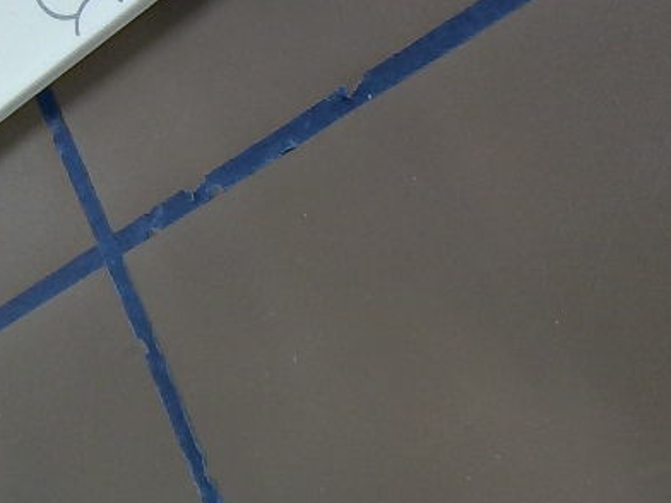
Euclidean distance the surface at (611, 457) to the surface at (21, 312):
26.6 cm
camera-to-surface at (21, 312) distance:
37.7 cm
the surface at (569, 485) z-depth:
26.6 cm
deeper object, the surface at (312, 301) vs the surface at (16, 408):
the surface at (16, 408)
the surface at (611, 457) camera distance:
25.8 cm
depth at the surface at (120, 375):
35.2 cm
